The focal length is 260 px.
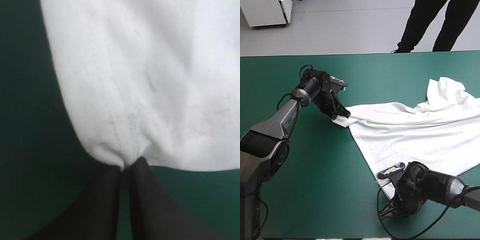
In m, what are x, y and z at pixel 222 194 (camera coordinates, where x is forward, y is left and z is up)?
(0.120, -0.046, -0.033)

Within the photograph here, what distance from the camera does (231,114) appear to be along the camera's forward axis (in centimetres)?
10.2

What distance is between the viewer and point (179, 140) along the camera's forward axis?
4.26 inches

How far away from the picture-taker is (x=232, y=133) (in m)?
0.11

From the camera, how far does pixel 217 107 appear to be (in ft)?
0.33

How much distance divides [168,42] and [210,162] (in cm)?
5.4

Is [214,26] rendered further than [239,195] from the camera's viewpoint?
No

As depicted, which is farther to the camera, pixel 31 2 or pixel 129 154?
pixel 129 154

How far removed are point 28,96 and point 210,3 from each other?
0.241 ft

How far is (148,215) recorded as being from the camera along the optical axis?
75 millimetres

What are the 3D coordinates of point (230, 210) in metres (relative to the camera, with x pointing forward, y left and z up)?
(0.125, -0.051, -0.042)

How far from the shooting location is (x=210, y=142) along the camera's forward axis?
109mm

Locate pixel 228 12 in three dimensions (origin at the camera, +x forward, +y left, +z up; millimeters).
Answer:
(86, -36, 36)

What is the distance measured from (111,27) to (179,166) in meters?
0.06

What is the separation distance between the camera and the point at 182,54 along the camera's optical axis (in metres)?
0.09

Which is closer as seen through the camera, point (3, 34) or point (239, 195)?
point (3, 34)

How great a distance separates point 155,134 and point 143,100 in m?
0.01

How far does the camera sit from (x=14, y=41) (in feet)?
0.30

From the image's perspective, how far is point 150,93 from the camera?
0.10m
